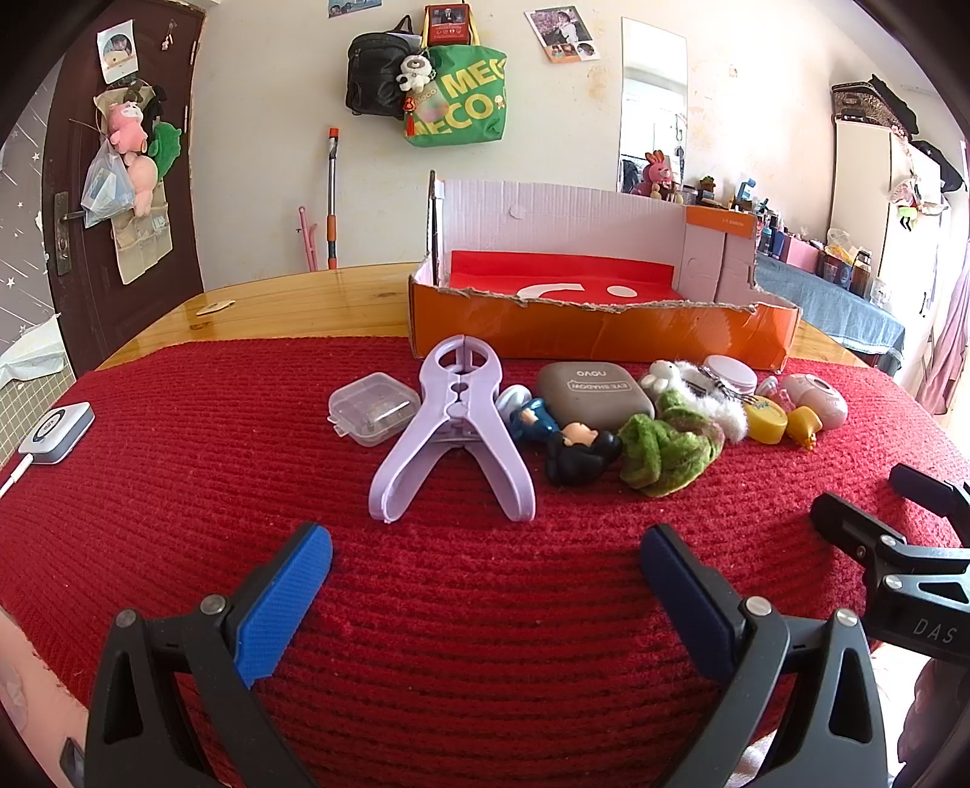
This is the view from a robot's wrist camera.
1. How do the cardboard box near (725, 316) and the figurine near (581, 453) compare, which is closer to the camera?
Should be the figurine.
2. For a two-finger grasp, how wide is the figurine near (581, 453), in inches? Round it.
Looks like 1 in.
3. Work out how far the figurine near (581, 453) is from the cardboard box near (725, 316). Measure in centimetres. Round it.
Approximately 14 cm.
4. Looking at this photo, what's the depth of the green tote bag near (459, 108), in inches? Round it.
Close to 33 in.
